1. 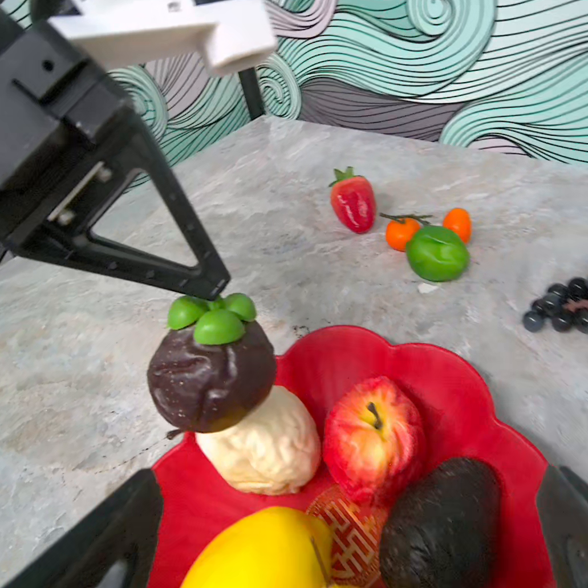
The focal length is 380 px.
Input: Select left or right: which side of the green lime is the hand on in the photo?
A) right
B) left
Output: B
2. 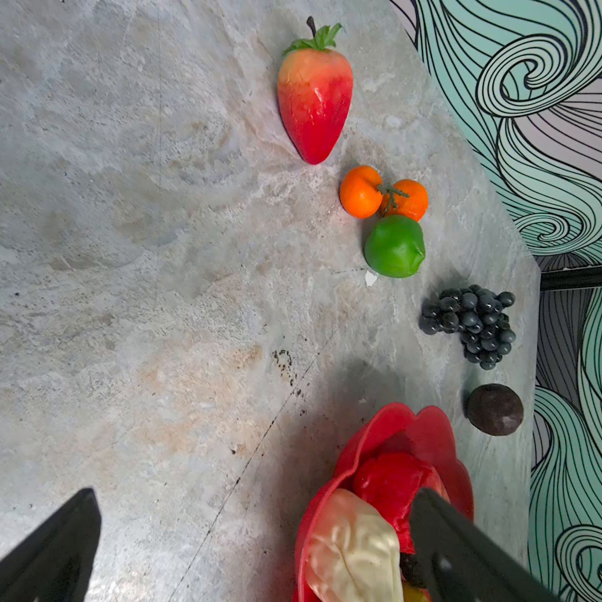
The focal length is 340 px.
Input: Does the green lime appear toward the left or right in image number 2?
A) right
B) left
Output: A
